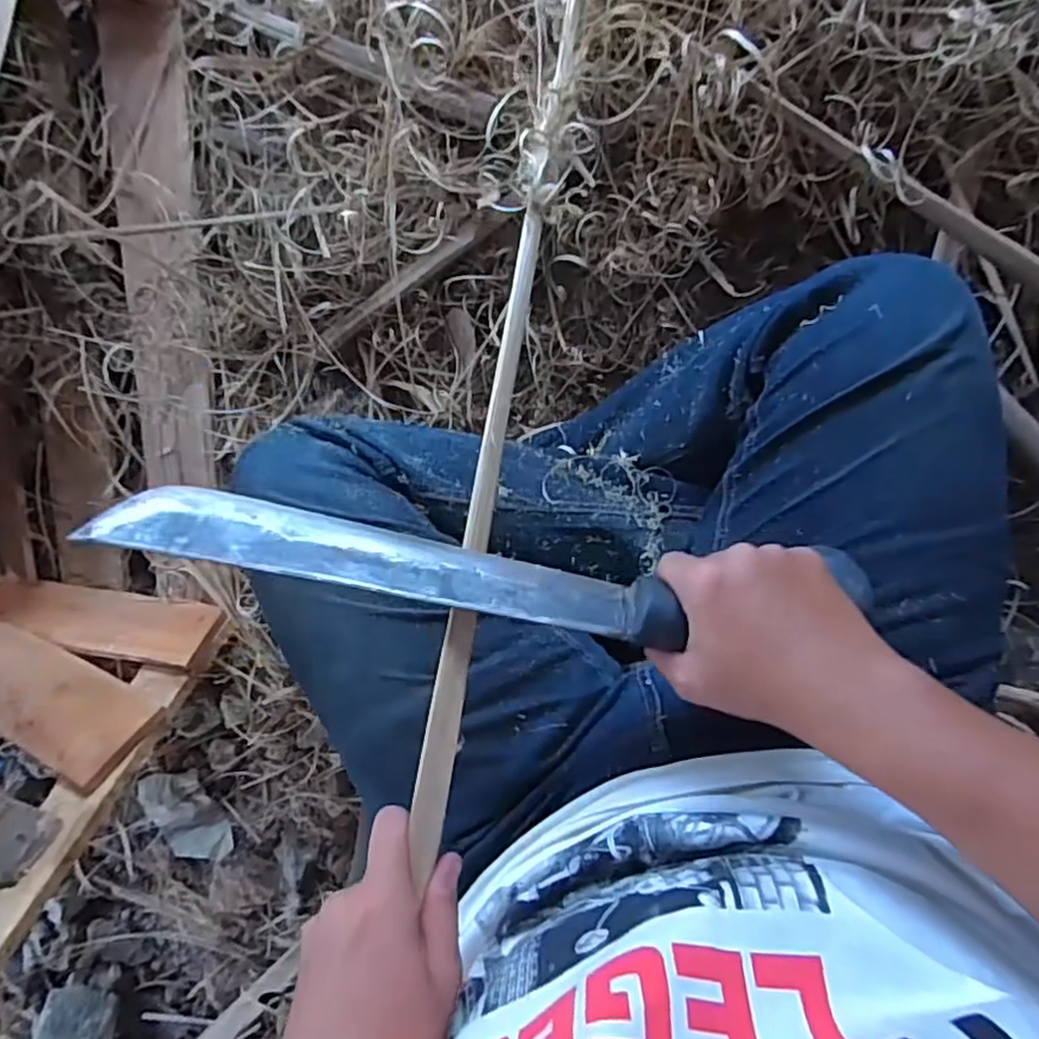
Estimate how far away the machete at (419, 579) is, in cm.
35.8
